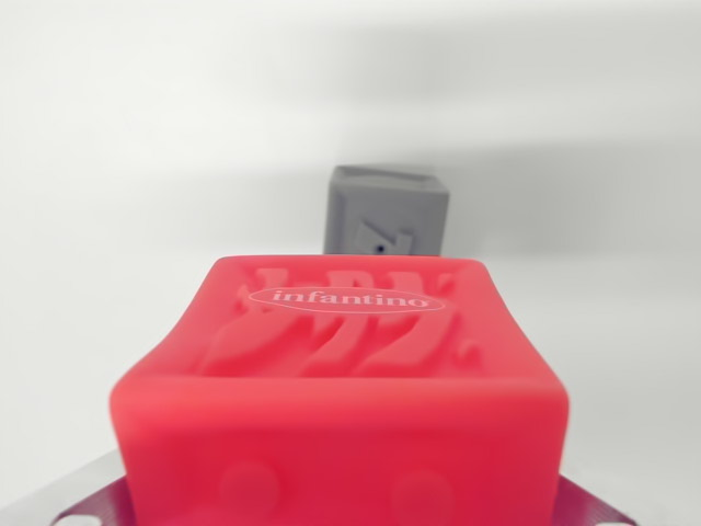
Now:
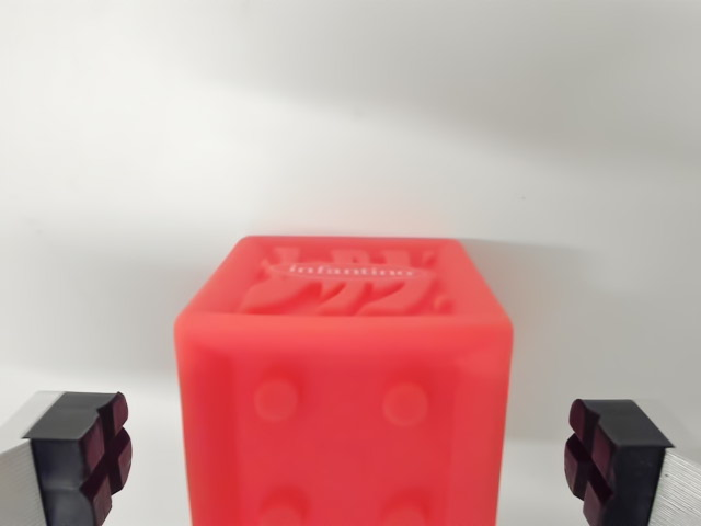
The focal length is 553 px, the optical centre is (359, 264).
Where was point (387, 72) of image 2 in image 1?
out of view
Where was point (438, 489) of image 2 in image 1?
out of view
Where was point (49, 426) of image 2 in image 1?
out of view
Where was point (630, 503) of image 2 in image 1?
out of view
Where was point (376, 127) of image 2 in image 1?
out of view
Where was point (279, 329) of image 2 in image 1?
moved
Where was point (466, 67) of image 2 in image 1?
out of view
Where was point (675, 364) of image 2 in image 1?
out of view
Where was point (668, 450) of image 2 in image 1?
out of view
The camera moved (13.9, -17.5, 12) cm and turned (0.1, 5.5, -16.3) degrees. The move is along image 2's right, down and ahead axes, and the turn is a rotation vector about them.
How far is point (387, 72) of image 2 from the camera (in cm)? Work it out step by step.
Same point in image 1: out of view, so can't triangulate
Depth by eye ≈ 12.4 cm
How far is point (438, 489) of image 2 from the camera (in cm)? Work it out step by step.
Same point in image 1: out of view, so can't triangulate
Depth by eye ≈ 9.7 cm
